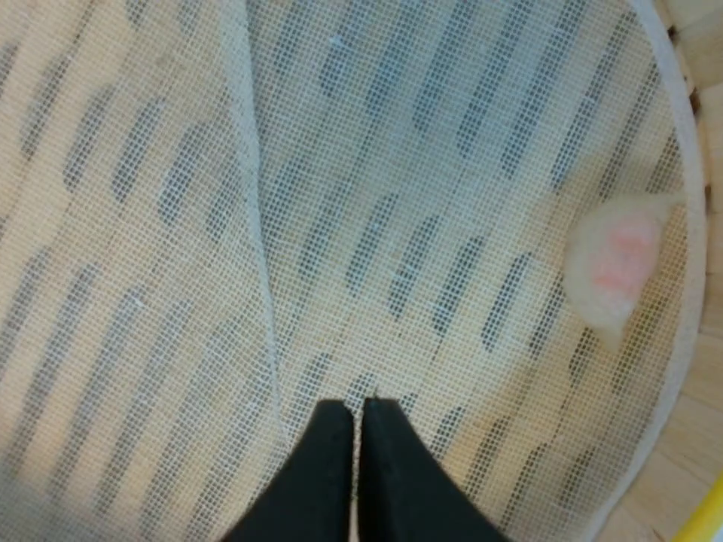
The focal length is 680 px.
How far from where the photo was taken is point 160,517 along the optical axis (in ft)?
0.633

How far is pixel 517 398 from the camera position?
199 mm

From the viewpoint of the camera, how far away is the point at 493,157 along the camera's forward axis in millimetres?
194

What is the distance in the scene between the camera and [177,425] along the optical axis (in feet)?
0.629

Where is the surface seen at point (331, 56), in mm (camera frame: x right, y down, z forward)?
(-8, -60, 190)

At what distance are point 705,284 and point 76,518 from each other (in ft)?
0.624

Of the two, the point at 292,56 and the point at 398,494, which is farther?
the point at 292,56

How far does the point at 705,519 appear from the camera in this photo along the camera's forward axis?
16.4cm

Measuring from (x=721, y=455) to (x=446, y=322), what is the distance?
0.250ft

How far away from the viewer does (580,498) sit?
0.656 ft

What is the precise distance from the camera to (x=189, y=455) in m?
0.192

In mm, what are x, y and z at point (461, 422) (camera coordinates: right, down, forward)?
(29, 44, 198)

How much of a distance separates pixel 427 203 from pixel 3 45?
123mm

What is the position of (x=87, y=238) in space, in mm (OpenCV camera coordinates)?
(-76, -9, 189)

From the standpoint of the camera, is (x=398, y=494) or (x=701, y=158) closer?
(x=398, y=494)

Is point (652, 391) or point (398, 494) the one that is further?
point (652, 391)

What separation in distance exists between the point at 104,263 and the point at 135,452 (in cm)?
5.4

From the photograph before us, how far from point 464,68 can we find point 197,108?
0.246ft

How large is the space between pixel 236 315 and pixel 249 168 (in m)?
0.041

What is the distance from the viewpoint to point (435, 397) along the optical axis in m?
0.198

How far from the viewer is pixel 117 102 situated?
0.187 m
